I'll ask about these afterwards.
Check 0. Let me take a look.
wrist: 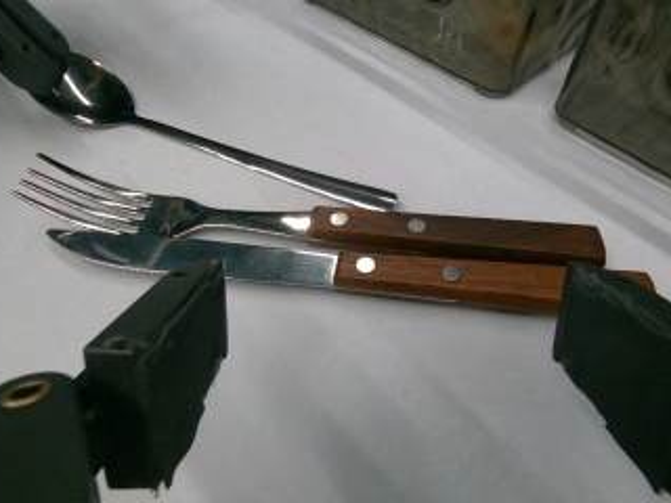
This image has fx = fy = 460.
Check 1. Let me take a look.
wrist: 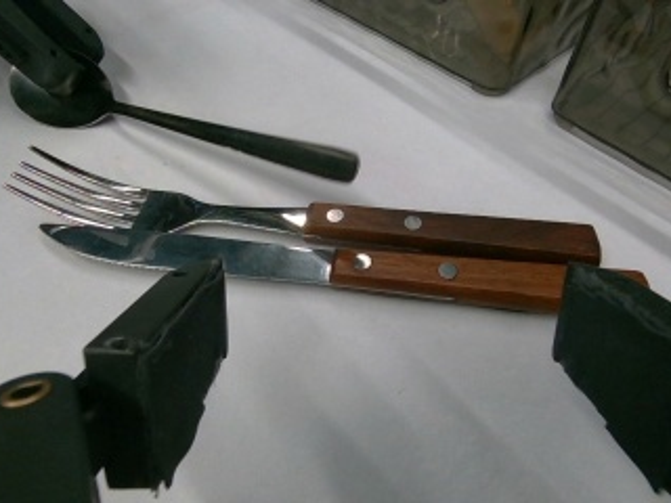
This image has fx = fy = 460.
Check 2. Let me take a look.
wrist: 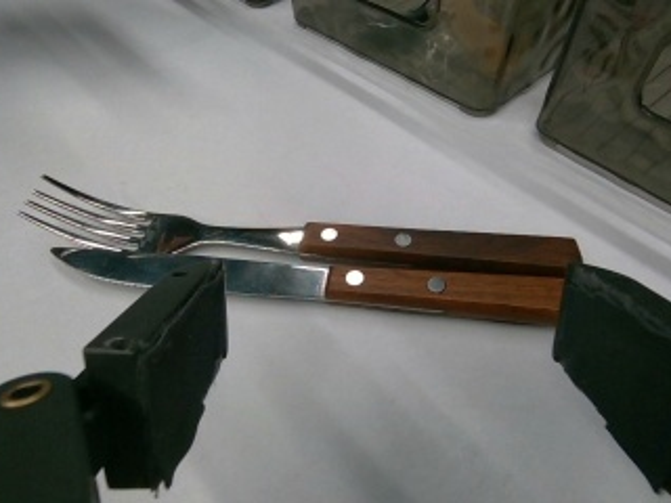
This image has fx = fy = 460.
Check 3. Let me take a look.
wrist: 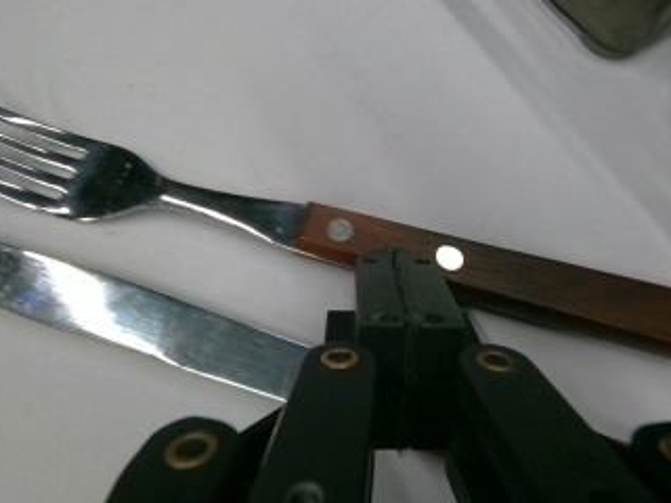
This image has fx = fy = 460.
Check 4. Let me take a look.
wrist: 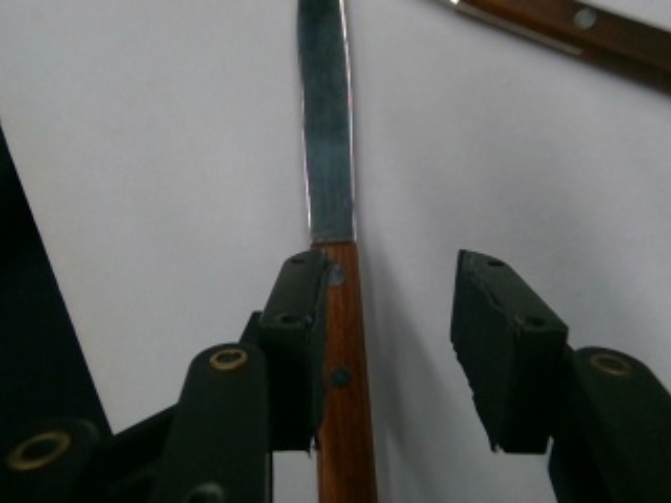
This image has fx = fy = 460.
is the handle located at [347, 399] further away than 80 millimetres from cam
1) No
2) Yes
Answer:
2
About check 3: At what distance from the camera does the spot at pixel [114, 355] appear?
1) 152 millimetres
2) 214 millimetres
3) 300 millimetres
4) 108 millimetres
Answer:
4
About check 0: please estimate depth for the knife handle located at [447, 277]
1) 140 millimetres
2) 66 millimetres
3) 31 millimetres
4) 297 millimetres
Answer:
1
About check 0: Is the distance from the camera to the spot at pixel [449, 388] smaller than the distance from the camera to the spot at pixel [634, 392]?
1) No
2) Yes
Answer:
1
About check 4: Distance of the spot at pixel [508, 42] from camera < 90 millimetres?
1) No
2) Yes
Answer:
1
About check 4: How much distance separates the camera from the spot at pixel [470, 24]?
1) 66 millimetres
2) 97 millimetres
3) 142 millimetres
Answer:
3
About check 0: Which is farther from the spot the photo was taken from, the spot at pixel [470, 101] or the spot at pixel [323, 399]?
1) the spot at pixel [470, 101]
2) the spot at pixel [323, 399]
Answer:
1
